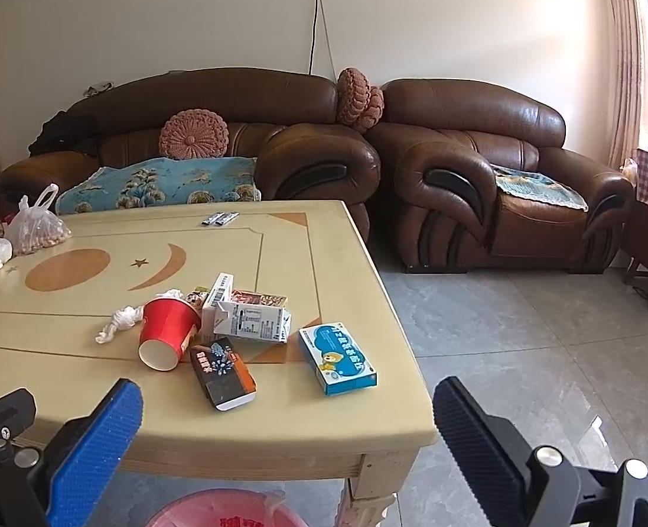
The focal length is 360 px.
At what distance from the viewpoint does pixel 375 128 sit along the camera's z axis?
1.884 metres

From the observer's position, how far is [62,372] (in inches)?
14.85

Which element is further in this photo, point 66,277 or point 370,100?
point 370,100

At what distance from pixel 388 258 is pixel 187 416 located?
1.501 m

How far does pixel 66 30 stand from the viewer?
63.60 inches

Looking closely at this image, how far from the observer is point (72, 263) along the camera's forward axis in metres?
0.656

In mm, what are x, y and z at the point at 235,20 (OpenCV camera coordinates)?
(-491, -1476, 1796)

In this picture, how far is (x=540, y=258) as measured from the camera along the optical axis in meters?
1.589

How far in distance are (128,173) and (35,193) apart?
0.495 meters

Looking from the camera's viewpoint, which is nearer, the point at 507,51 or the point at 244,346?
the point at 244,346

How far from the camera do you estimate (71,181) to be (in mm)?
1460

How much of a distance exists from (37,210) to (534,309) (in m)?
1.825

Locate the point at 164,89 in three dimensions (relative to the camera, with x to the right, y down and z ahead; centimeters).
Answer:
(-86.7, -99.5, 173.0)

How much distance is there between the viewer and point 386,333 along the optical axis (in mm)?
500

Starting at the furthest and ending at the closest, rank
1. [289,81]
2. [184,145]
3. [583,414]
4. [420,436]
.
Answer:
1. [289,81]
2. [184,145]
3. [583,414]
4. [420,436]

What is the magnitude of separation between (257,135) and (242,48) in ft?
2.140

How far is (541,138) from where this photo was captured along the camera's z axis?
1960 millimetres

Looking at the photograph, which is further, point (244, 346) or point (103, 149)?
point (103, 149)

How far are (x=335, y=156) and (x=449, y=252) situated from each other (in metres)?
0.684

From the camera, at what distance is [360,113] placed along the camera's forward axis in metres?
1.882

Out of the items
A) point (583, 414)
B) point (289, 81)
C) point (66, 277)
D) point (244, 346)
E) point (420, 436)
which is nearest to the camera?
point (420, 436)

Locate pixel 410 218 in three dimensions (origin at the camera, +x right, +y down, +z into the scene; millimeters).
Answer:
(368, -191, 1511)

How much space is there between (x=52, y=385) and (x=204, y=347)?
219 mm
